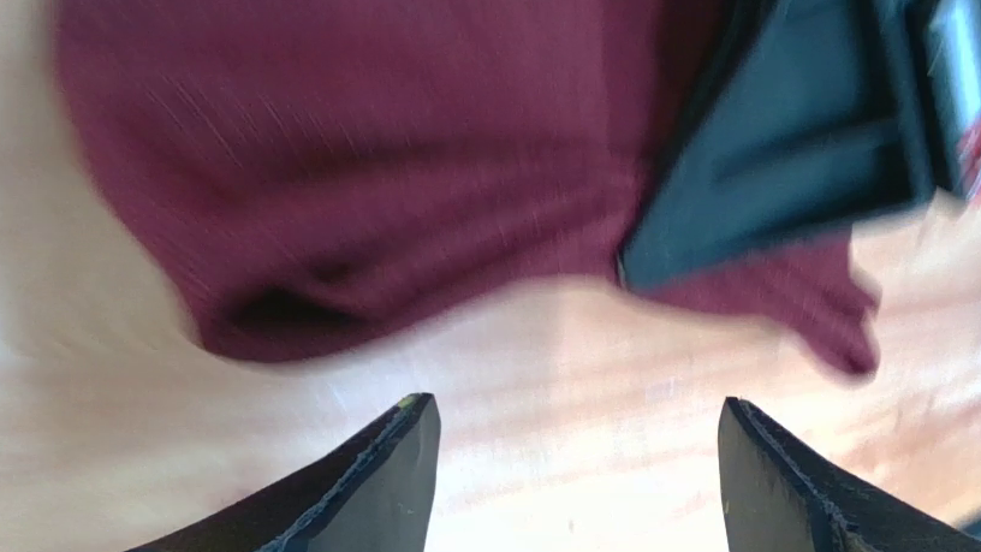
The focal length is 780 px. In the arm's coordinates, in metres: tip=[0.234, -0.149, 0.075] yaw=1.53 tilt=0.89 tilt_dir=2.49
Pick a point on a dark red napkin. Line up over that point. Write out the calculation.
Dark red napkin: at (381, 59)
Spot straight below the gripper: (425, 349)
Offset right in the image ≈ -0.012 m
Offset up in the image ≈ 0.072 m
Image right, in the arm's axes = (cos(yaw), sin(yaw)) = (cos(1.53), sin(1.53)) = (0.041, 0.999)
Image up, in the arm's axes = (-sin(yaw), cos(yaw)) = (-0.999, 0.041)
Move = offset right × image right + offset up × image up = -0.012 × (0.041, 0.999) + 0.072 × (-0.999, 0.041) = (-0.072, -0.009) m
Target = tip + move = (0.234, -0.149) + (-0.072, -0.009) = (0.162, -0.158) m
Distance to move = √((-0.072)² + (-0.009)²) = 0.073 m
Lined up before the move (within 0.02 m)? 0.073 ≥ 0.02, so no
